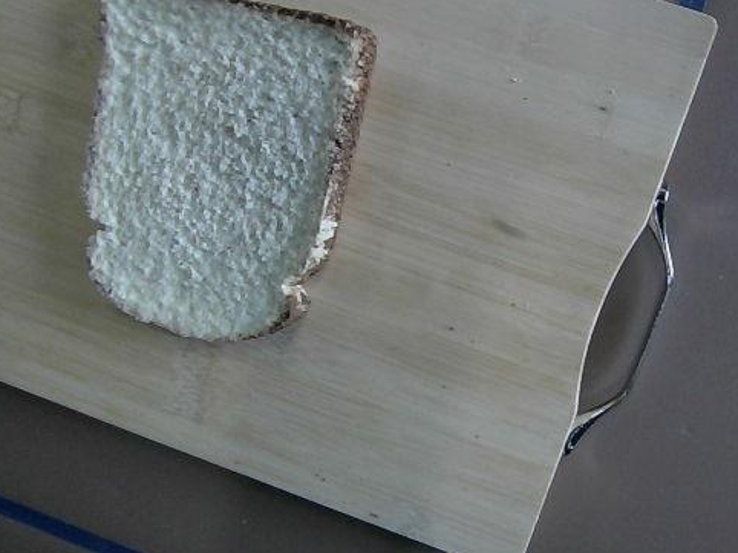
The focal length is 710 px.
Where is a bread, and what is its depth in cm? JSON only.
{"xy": [218, 160], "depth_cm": 29.9}
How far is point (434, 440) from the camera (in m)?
0.307
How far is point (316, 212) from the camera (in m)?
0.296
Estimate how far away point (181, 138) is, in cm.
29.8
